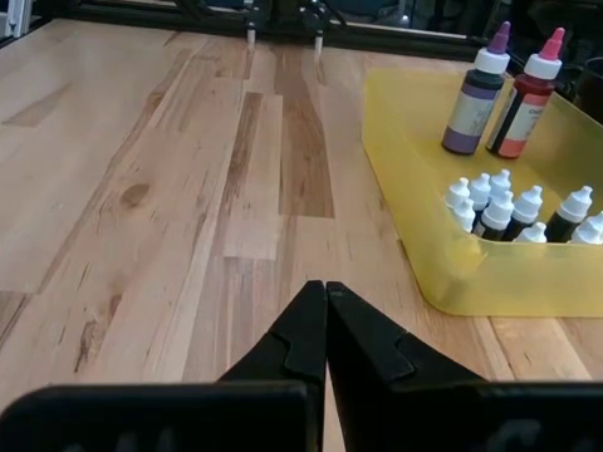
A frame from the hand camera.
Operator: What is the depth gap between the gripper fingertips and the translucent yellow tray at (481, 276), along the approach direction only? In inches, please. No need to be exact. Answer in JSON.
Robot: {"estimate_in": 4}
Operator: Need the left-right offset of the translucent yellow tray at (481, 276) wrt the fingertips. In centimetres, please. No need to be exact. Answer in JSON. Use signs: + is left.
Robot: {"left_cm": -10}
